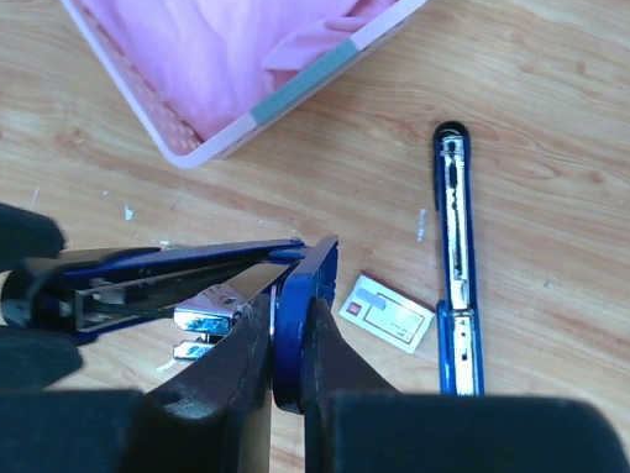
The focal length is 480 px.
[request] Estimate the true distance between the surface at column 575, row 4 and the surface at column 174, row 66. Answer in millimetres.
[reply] approximately 303 millimeters
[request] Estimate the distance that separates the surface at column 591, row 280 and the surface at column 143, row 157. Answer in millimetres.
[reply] approximately 382 millimeters
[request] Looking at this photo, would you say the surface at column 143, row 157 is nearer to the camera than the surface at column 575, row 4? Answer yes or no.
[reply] no
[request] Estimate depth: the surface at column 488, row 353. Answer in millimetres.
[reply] approximately 389 millimeters
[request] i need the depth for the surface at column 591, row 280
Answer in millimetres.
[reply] approximately 373 millimeters
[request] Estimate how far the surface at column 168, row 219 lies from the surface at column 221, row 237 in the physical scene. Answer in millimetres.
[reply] approximately 51 millimeters
